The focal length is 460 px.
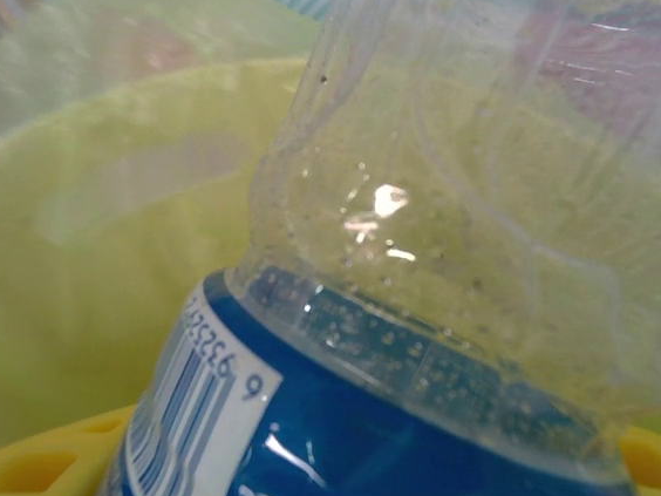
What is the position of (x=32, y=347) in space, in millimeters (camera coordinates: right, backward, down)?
(-125, -188, 42)

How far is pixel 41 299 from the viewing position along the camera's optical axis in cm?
18.3

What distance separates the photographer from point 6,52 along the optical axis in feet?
0.468

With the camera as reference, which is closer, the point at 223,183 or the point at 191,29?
the point at 191,29

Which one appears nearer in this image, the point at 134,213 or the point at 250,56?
the point at 250,56

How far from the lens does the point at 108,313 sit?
0.216 m

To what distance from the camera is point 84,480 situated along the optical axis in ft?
0.203

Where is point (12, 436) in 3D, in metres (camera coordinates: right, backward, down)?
(-0.134, -0.188, 0.079)

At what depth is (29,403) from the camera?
0.637ft

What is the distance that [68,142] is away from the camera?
0.504 feet

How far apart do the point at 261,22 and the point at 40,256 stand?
12.0 centimetres

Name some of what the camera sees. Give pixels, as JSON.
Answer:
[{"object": "blue label", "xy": [406, 435]}]

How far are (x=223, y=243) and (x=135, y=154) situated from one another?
0.230 ft

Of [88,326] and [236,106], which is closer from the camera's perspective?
[236,106]

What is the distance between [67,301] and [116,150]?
0.074m

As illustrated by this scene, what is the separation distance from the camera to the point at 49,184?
15.9cm

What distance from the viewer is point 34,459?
6.7 centimetres

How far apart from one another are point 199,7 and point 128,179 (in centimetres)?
7.0
